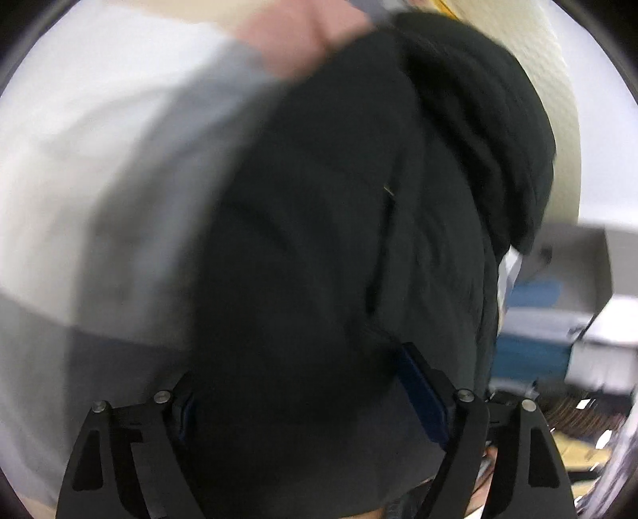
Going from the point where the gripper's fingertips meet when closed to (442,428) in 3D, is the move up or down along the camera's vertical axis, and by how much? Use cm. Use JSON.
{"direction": "down", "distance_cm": 1.7}

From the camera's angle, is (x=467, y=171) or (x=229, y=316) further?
(x=467, y=171)

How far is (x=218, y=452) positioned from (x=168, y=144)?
13.9 cm

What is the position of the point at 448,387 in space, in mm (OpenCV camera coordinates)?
(52, 43, 80)

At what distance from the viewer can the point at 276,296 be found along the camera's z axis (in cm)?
9.8

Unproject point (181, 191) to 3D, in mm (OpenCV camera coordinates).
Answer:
(-62, -40, 95)

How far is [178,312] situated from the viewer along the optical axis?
9.7 cm

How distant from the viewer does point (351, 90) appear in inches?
4.68

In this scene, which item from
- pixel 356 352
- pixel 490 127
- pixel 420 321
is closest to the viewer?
pixel 356 352

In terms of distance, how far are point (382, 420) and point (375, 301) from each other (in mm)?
66

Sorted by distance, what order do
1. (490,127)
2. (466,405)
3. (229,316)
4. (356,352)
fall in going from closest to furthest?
(466,405)
(229,316)
(356,352)
(490,127)

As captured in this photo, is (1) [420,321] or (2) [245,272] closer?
(2) [245,272]

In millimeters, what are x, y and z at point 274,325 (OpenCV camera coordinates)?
(-17, 19, 97)

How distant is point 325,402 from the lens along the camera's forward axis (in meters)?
0.103

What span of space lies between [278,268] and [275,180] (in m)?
0.037

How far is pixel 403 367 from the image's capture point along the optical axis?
11.3 cm

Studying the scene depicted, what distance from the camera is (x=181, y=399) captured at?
73 mm

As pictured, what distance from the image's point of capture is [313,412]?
99 millimetres

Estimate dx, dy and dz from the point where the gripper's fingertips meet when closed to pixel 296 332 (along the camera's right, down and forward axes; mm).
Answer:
(-8, -12, -30)

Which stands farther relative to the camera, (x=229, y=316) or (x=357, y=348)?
(x=357, y=348)

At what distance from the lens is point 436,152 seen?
192 mm

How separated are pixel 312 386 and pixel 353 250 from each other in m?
0.067

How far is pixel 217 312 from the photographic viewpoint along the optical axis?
0.299ft

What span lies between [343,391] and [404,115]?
20.4 centimetres

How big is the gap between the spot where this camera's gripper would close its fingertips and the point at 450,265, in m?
0.132

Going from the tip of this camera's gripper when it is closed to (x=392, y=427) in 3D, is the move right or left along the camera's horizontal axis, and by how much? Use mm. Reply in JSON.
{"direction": "right", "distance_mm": 43}

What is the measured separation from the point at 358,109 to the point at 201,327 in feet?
0.478
